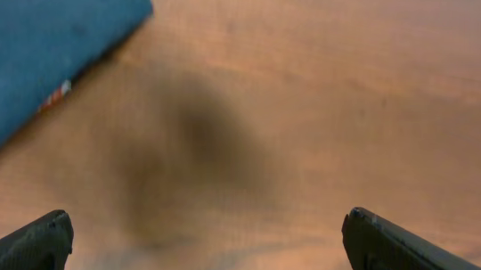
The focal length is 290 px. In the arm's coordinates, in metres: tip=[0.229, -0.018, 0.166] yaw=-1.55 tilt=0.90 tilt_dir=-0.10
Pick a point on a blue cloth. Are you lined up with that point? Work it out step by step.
Blue cloth: pixel (25, 18)
Going straight down, the gripper lands at: (177, 244)
Offset right in the image ≈ -0.146 m
Offset up in the image ≈ 0.178 m
Image right, in the arm's axes = (cos(yaw), sin(yaw)) = (cos(-1.55), sin(-1.55)) = (0.021, -1.000)
Image up, in the arm's axes = (-sin(yaw), cos(yaw)) = (1.000, 0.021)
Move = offset right × image right + offset up × image up = -0.146 × (0.021, -1.000) + 0.178 × (1.000, 0.021) = (0.175, 0.150) m
New position = tip + move = (0.229, -0.018) + (0.175, 0.150) = (0.404, 0.132) m
Distance to move = √(0.175² + 0.150²) = 0.230 m
Lined up (within 0.02 m)? 0.230 ≥ 0.02, so no
